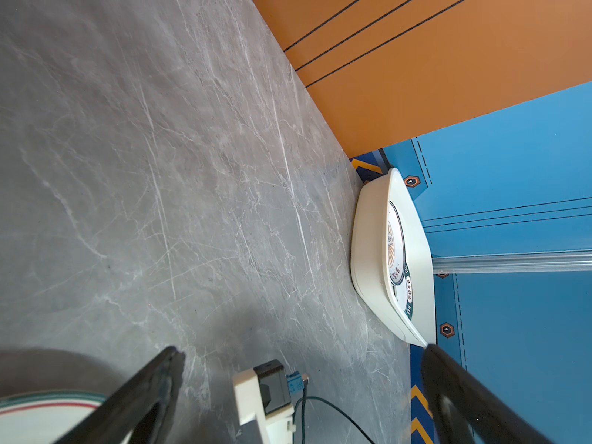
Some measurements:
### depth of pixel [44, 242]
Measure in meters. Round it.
Approximately 0.17 m

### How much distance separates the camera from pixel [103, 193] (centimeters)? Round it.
Approximately 20 cm

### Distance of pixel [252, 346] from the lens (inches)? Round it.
Approximately 12 in

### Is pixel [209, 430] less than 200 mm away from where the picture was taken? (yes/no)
No

